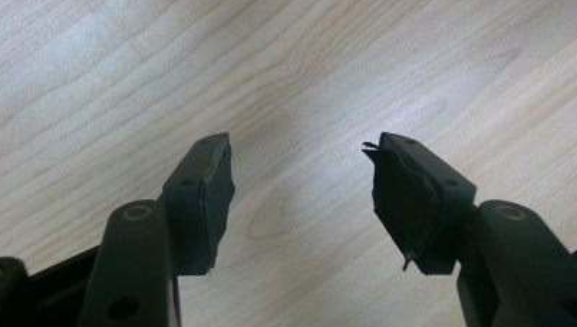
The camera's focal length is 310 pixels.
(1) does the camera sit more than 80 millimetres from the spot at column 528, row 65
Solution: Yes
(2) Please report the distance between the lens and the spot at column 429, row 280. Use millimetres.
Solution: Approximately 180 millimetres
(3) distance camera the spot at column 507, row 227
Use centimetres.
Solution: Approximately 6.8 centimetres
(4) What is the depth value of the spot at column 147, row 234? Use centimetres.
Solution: Approximately 6.7 centimetres
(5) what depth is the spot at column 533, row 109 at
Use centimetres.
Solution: Approximately 17.6 centimetres
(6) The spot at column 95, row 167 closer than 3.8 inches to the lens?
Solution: No
